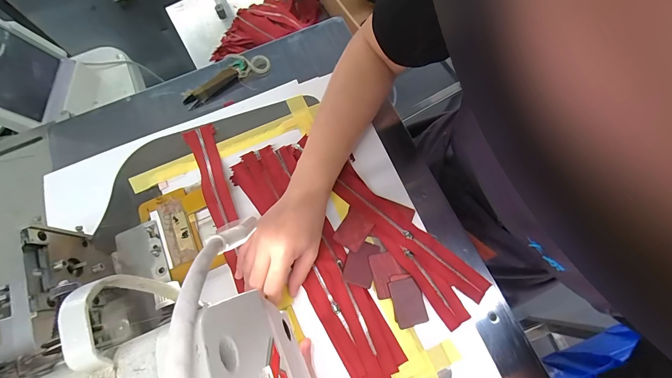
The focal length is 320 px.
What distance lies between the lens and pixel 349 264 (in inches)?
14.53

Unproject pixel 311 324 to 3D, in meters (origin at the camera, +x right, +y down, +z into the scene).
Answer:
(-0.028, 0.154, 0.361)

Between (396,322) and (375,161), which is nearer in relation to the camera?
(396,322)

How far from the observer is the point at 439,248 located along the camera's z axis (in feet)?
1.234

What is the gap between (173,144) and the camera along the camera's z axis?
17.45 inches

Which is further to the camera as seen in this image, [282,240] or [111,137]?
[111,137]

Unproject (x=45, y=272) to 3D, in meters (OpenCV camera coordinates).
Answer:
(-0.270, 0.077, 0.295)

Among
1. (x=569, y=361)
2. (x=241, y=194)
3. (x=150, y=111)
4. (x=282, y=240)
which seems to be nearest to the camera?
(x=282, y=240)

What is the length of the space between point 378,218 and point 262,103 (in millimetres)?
229

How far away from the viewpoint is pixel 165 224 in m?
0.396

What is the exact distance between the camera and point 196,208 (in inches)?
15.74

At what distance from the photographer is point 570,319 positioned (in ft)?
2.990

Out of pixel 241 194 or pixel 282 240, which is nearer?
pixel 282 240

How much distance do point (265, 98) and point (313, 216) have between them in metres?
0.200

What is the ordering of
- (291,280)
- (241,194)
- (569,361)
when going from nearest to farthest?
(291,280) < (241,194) < (569,361)

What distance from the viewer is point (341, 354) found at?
13.78 inches

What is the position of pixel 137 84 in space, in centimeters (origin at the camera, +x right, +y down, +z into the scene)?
(-39.8, -21.0, 63.8)

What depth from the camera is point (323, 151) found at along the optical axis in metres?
0.358

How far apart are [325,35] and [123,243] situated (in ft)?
1.301

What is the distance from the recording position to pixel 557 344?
1.022 metres

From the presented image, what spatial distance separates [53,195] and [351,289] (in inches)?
16.86

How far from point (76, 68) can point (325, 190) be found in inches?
22.75

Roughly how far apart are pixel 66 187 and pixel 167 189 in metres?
0.159
